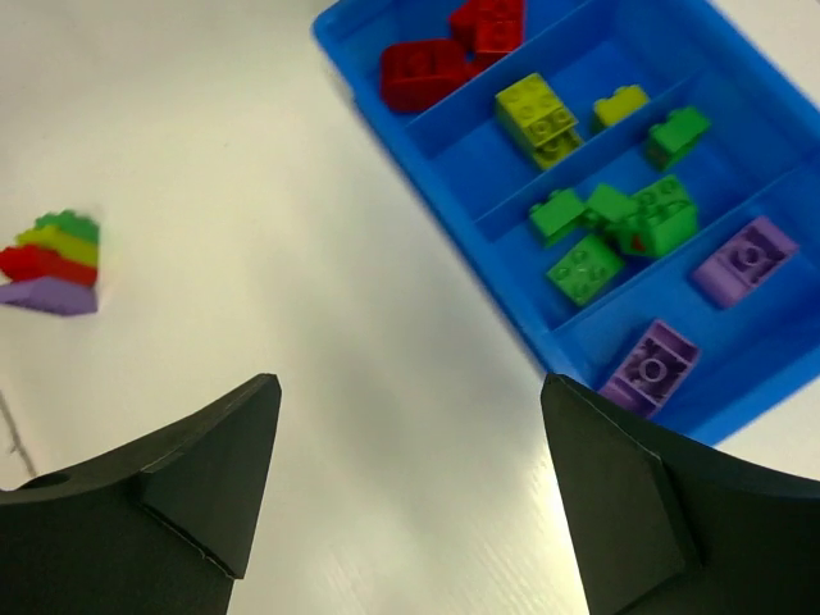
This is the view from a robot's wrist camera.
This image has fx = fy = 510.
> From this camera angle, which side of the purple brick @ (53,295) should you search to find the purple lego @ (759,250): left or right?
right
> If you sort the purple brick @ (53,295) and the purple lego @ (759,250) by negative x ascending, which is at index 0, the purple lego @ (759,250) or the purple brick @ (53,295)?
the purple lego
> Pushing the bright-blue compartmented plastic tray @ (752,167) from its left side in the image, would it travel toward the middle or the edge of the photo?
the edge
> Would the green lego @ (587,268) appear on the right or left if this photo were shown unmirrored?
right
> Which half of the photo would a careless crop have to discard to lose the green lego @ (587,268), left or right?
right
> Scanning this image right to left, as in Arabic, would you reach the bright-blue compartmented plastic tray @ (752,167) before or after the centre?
before
